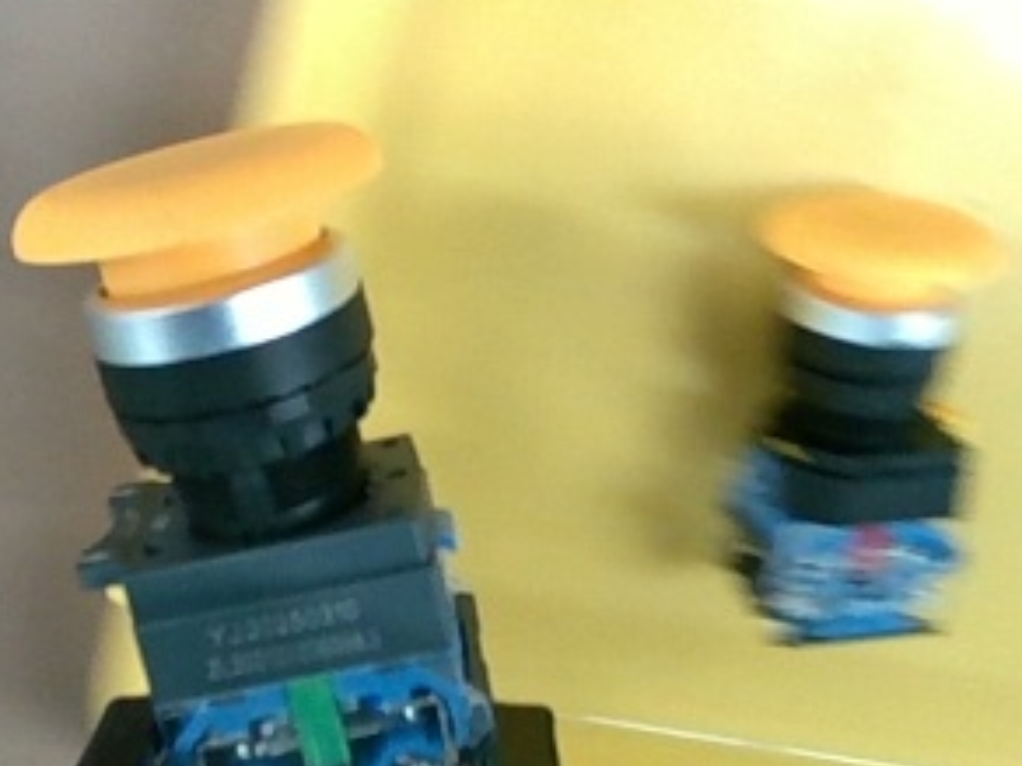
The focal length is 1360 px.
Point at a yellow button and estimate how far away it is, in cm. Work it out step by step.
Location: (187, 222)
Edges: (35, 263), (377, 172)
Apparent span = √((377 - 35)² + (263 - 172)²) = 354 px
Physical span ≈ 4.0 cm
Distance from the camera = focal length × physical span / apparent span = 1360 × 4.0 / 354 = 15.4 cm
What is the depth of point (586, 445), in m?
0.26
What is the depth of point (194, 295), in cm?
14.1
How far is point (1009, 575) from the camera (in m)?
0.28
